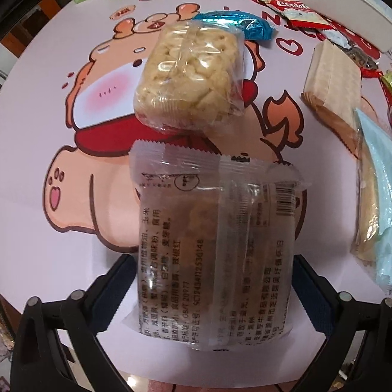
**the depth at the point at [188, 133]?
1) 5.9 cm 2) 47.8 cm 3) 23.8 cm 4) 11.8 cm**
4)

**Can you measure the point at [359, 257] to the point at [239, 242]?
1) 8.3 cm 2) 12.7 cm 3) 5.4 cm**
2)

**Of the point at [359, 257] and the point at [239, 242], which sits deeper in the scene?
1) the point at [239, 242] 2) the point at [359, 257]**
2)

